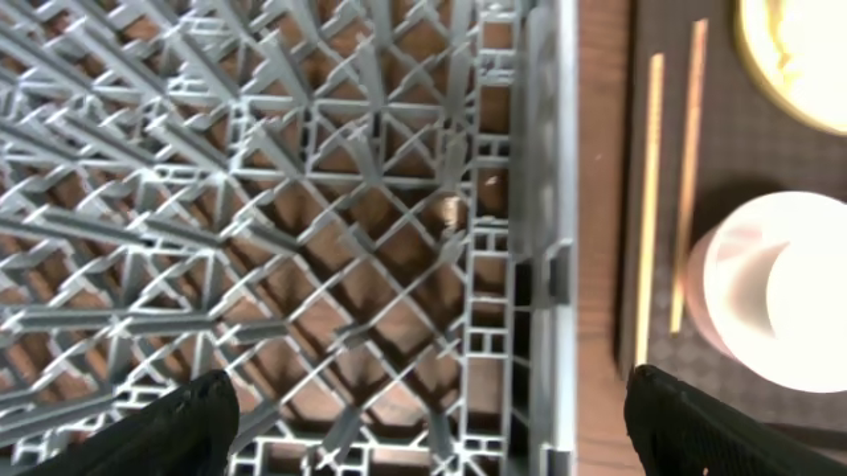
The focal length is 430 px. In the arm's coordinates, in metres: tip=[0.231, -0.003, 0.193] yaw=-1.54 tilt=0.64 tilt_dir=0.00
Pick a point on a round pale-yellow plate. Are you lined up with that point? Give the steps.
Round pale-yellow plate: at (789, 31)
Where the gripper would land if it went straight down: (418, 342)
Error right in the picture ≈ 0.279 m
Error up in the picture ≈ 0.232 m
Picture right, in the arm's axes = (cos(yaw), sin(yaw)) = (cos(-1.54), sin(-1.54)) = (0.031, -1.000)
Picture up, in the arm's axes = (-sin(yaw), cos(yaw)) = (1.000, 0.031)
Move = error right * picture right + error up * picture up = 0.279 * (0.031, -1.000) + 0.232 * (1.000, 0.031) = (0.241, -0.272) m
Target = tip + move = (0.231, -0.003) + (0.241, -0.272) = (0.472, -0.275) m
Distance to move = sqrt(0.241^2 + (-0.272)^2) = 0.363 m
Lined up (within 0.02 m)? 0.363 >= 0.02, so no
